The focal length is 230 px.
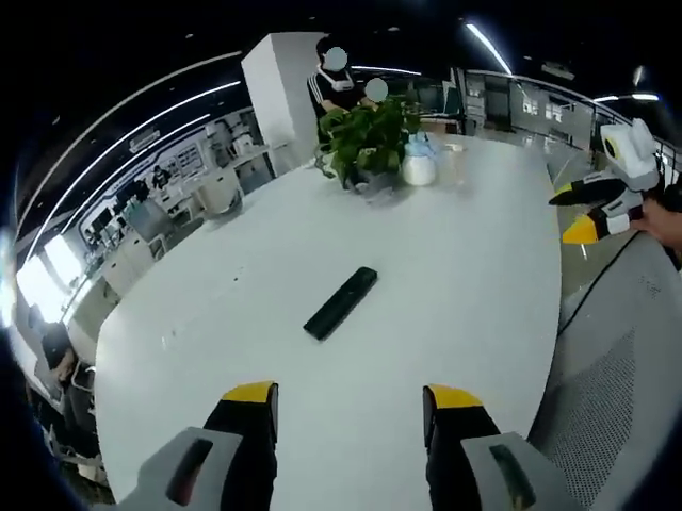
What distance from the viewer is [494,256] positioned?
1.174 feet

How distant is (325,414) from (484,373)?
20.3cm

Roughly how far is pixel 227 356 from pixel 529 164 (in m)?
1.208

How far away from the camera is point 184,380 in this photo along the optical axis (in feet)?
0.957

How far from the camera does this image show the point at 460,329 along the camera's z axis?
27.8 cm

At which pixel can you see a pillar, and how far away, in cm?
[279, 96], 202.3 cm

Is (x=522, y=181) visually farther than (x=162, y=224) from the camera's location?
No

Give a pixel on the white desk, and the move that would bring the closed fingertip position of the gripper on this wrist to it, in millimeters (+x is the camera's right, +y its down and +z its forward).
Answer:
(469, 277), offset (198, -42, 214)

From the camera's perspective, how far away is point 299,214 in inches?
24.80

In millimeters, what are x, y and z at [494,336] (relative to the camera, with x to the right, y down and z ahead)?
(196, 89, 254)

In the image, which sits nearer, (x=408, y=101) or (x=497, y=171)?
(x=408, y=101)

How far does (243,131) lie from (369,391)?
526.5 centimetres

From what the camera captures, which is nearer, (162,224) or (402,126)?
(402,126)

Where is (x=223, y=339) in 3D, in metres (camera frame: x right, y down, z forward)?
(-0.235, 0.122, 0.350)

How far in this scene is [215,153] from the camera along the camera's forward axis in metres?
2.356

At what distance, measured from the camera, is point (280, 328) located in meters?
0.346

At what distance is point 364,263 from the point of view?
41.6cm

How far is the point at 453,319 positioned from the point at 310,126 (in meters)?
2.951

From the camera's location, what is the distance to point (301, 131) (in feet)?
7.779
